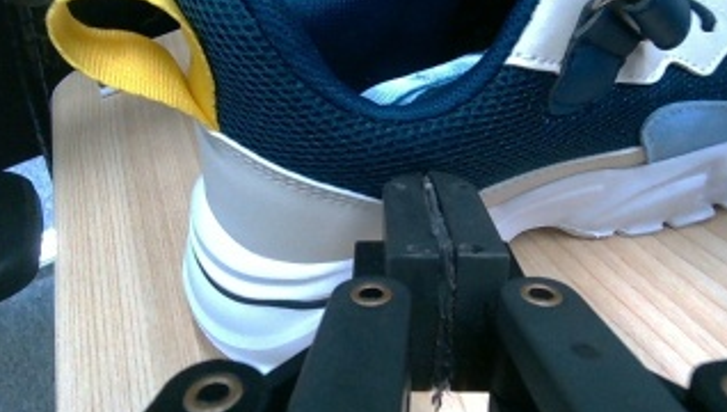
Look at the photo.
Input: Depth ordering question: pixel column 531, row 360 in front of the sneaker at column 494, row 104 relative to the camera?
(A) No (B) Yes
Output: (B) Yes
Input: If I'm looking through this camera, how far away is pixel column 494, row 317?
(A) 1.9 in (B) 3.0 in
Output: (B) 3.0 in
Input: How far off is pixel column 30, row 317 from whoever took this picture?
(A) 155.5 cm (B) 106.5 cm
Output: (B) 106.5 cm
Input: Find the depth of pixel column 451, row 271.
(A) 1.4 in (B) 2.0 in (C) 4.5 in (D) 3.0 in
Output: (D) 3.0 in
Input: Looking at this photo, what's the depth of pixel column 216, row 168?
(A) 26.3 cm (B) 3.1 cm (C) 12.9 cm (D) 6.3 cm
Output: (C) 12.9 cm
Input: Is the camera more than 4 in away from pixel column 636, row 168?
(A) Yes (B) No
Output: (A) Yes
